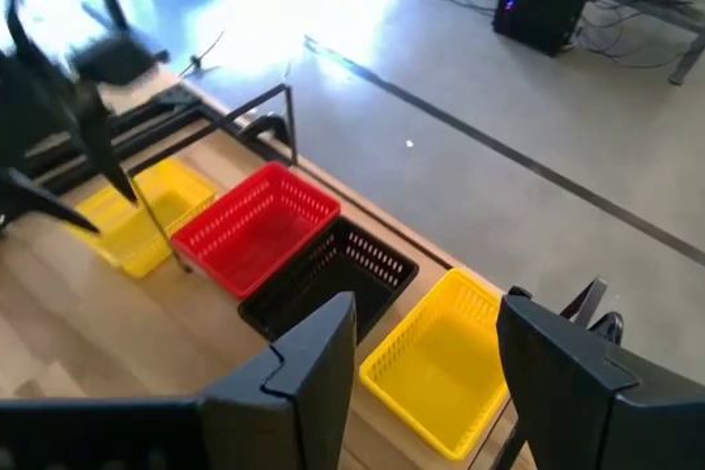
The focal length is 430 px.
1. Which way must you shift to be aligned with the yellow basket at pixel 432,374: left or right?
Right, no doubt.
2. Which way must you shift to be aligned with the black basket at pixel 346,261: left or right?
Left, no doubt.
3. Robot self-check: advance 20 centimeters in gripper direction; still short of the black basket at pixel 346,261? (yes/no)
yes
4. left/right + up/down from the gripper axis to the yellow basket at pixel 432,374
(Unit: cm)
Move the gripper 3.4 centimeters right and 23.8 centimeters down.
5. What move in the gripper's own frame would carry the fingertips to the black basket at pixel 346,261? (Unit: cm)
In the end effector's own frame, reaching the black basket at pixel 346,261 takes a move of 6.7 centimeters left, 16.5 centimeters down and 40.4 centimeters forward.
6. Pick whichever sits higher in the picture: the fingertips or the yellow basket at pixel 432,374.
In the picture, the fingertips appear higher than the yellow basket at pixel 432,374.
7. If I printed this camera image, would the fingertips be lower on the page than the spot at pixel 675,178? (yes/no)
Yes.
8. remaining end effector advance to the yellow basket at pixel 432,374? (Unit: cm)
That'd be 27.5 centimeters.
